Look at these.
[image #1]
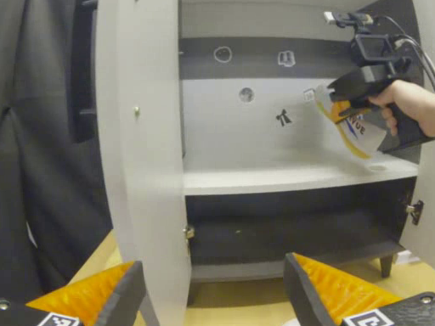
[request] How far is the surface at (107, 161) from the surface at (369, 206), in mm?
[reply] 716 millimeters
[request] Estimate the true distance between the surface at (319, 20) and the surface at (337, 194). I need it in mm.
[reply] 568 millimeters
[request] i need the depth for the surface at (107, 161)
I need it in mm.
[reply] 158 millimeters
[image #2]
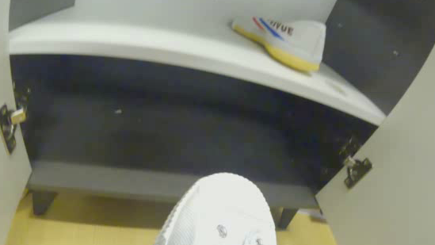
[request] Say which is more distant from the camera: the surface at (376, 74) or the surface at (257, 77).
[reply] The surface at (376, 74)
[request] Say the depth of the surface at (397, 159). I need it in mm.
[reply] 255 millimeters
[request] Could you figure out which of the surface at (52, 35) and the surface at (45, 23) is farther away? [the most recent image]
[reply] The surface at (45, 23)
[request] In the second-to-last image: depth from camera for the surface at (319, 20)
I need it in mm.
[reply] 602 millimeters
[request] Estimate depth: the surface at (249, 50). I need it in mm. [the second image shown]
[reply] 269 millimeters
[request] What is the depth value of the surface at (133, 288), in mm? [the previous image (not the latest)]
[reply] 130 millimeters
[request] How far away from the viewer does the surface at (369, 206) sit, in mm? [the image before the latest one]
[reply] 661 millimeters
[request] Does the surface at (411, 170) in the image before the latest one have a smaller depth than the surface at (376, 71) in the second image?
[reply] No
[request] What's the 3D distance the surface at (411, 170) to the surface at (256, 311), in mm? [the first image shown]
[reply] 466 millimeters
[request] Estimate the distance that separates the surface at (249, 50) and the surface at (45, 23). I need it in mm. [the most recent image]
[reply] 216 millimeters
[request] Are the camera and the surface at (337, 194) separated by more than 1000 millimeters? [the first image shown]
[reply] No
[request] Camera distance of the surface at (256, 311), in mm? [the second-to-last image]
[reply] 507 millimeters
